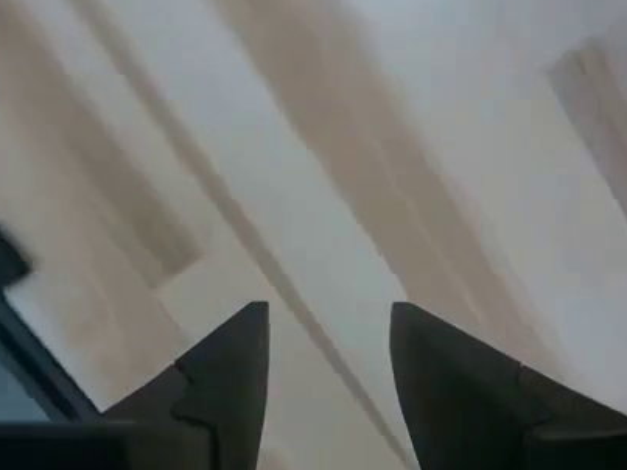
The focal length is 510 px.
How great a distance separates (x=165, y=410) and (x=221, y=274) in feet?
0.495

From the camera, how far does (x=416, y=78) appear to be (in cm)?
19.5

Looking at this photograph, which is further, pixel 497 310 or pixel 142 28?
pixel 497 310

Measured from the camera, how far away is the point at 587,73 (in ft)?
0.647

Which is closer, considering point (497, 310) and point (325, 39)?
point (325, 39)

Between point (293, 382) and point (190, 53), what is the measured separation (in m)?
0.143

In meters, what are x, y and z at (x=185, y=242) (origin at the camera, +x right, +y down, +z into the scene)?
(-0.053, 0.003, 0.205)

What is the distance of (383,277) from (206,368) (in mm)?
148

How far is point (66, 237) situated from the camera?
0.663 ft

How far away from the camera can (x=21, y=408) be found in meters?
0.218

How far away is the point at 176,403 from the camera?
61 mm

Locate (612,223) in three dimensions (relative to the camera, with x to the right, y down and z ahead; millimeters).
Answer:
(121, -5, 211)

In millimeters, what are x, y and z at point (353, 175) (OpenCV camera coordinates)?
(16, -24, 202)

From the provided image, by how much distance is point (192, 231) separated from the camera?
0.669 ft

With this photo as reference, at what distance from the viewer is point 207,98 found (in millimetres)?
192

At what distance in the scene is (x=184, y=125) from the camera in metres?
0.194

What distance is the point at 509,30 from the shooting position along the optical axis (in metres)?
0.192

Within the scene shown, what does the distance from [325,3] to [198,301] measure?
0.128 metres

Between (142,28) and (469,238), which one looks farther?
(469,238)

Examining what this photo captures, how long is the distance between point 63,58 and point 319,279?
0.133 metres

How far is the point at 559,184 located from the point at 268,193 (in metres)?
0.116
